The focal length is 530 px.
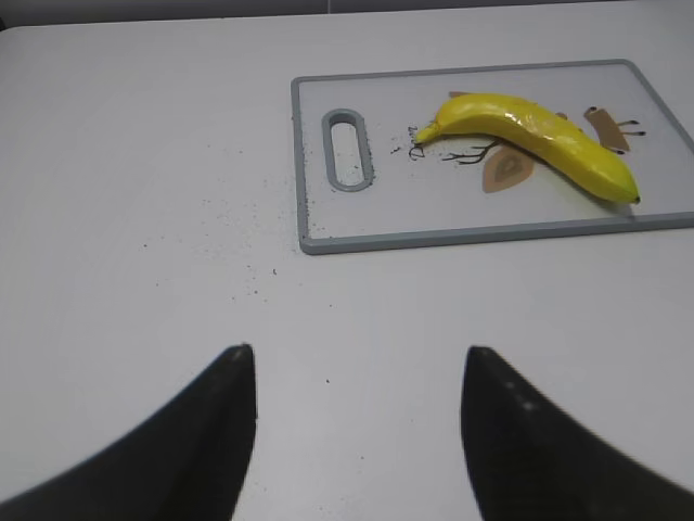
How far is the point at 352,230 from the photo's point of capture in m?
0.425

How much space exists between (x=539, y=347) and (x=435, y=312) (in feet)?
0.238

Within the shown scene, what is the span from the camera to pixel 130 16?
2.179ft

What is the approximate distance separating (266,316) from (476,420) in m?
0.287

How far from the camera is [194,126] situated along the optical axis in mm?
517

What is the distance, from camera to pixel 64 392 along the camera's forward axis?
1.145 ft

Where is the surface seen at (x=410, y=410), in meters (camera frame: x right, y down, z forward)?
(0.038, 0.104, 0.334)

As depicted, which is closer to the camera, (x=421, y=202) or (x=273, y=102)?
(x=421, y=202)

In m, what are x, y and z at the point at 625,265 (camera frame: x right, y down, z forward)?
(0.205, 0.015, 0.398)

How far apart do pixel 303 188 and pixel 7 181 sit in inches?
10.39

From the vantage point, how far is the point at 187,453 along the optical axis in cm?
7.7

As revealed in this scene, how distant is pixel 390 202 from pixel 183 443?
0.374m

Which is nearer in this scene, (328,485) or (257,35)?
(328,485)

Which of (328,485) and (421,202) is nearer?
(328,485)

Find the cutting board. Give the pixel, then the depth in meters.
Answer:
(477, 232), 0.417 meters

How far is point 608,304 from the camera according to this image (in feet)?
1.241

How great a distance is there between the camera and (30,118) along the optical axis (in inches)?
20.96

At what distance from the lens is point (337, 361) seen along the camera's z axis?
35.7 cm
